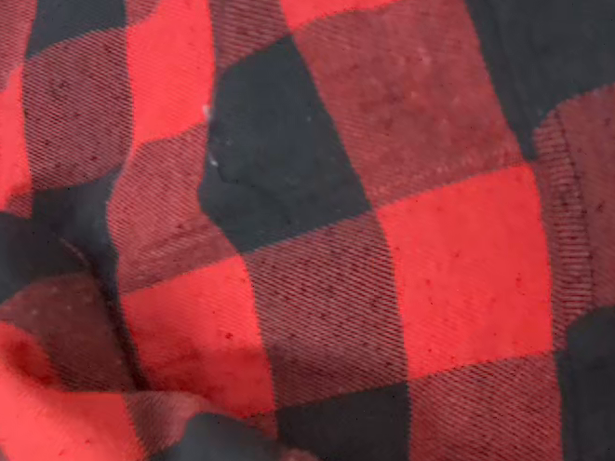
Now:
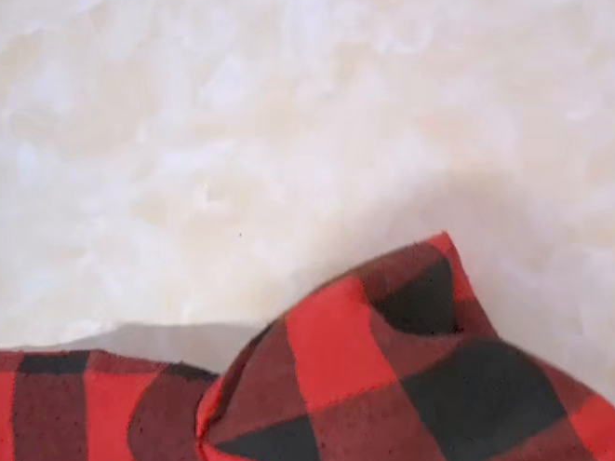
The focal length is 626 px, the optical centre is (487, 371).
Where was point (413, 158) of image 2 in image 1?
out of view
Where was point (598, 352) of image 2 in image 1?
out of view
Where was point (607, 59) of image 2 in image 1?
out of view
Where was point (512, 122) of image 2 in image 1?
out of view
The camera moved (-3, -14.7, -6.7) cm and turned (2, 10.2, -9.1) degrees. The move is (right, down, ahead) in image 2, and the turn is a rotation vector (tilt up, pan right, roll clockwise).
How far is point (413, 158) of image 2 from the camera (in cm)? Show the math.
In image 1: out of view, so can't triangulate
Depth by eye ~ 24.4 cm
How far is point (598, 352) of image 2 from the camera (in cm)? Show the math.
In image 1: out of view, so can't triangulate
Depth by eye ~ 22.6 cm
